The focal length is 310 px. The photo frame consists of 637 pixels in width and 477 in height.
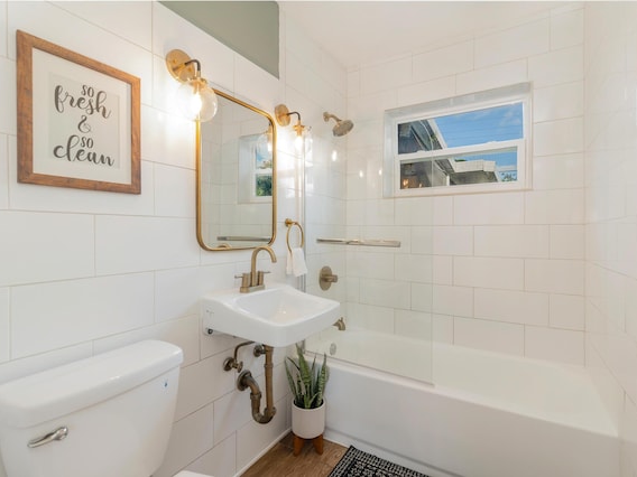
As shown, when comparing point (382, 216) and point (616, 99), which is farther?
point (382, 216)

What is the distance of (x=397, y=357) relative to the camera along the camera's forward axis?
1901 millimetres

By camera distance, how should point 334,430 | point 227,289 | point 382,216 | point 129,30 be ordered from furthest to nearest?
1. point 382,216
2. point 334,430
3. point 227,289
4. point 129,30

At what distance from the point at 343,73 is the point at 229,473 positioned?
2.76 m

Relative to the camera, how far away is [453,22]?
6.48 feet

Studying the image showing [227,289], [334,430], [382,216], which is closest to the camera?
[227,289]

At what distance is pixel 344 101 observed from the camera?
2.55 metres

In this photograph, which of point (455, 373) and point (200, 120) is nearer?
point (200, 120)

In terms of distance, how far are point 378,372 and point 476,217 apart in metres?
1.21

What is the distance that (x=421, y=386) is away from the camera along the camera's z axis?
159cm

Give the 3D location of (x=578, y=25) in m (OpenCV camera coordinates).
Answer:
(1.52, -1.25, 1.80)

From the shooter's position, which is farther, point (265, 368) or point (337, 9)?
point (337, 9)

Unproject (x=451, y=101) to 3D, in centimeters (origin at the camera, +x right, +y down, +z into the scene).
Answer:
(96, -99, 222)

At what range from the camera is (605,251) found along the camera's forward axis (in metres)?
1.40

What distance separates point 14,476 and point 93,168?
848 mm

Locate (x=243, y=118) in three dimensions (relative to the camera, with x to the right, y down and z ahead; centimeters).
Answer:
(-38, -62, 160)

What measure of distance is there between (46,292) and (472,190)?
7.42 ft

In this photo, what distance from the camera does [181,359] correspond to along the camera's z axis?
1033mm

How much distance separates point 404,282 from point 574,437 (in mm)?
1081

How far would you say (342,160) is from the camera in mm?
2324

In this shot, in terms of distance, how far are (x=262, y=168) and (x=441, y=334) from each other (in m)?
1.68

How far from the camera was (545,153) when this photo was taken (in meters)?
1.90

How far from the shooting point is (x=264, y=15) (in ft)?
5.66
